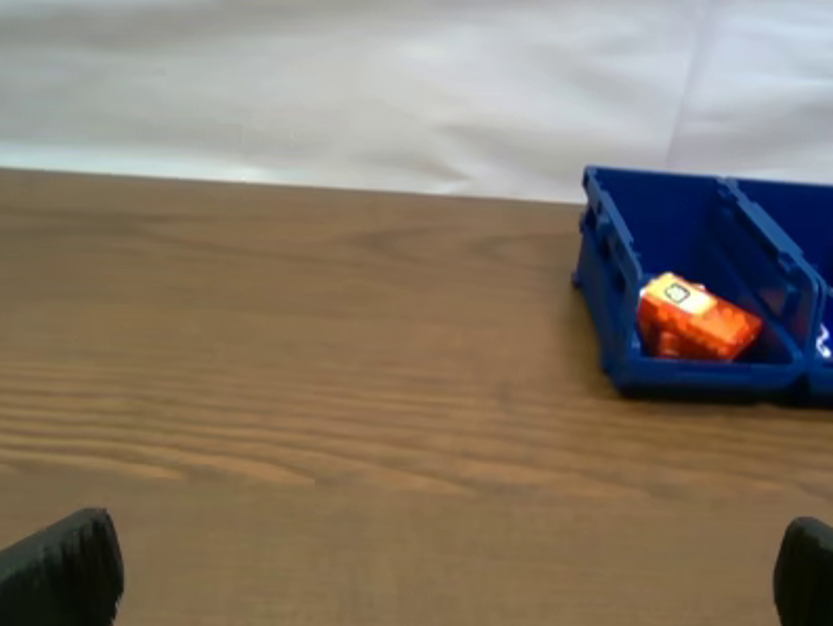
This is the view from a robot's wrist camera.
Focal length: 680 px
**right of the claw: the orange candy?**
Yes.

**What distance along the pointing axis separates the jaws from the orange candy, in inches?**
Approximately 10.8 inches.

